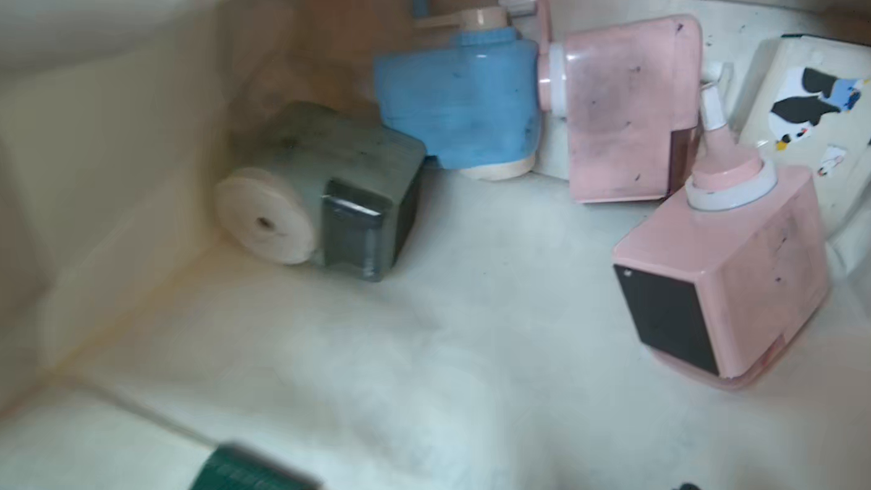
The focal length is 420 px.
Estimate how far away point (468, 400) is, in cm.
17.9
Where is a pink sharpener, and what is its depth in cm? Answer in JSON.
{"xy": [722, 265], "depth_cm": 14.4}
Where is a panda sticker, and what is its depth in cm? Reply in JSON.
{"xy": [813, 94], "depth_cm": 17.5}
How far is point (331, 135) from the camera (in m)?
0.20
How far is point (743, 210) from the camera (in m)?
0.16
